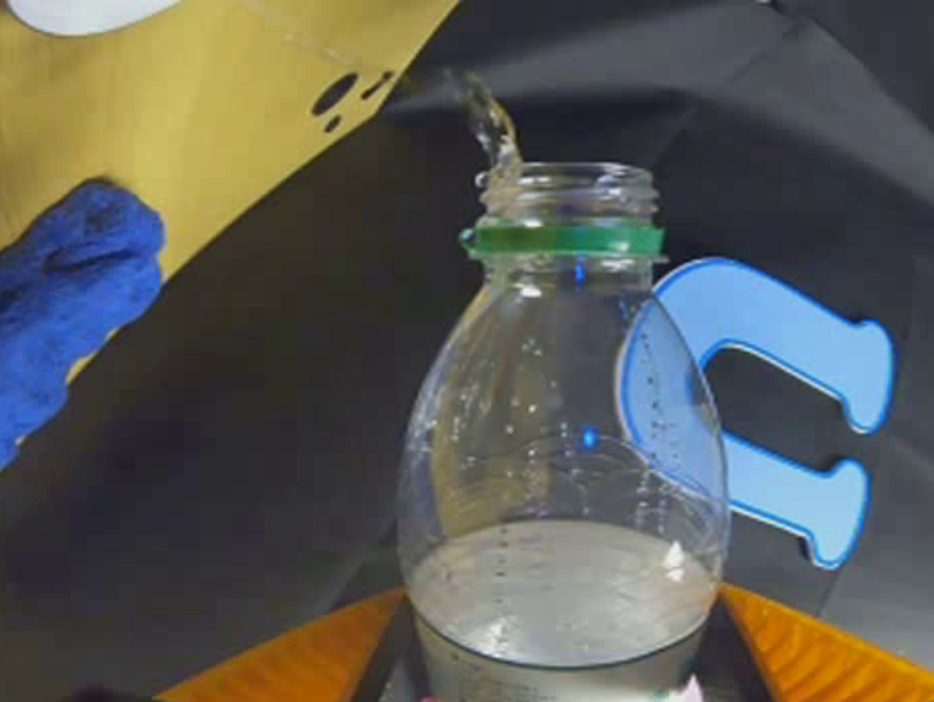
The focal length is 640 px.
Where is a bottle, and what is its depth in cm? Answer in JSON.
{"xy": [561, 498], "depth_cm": 9.5}
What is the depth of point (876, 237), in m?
0.502
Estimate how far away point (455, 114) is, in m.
0.454
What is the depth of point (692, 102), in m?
0.461
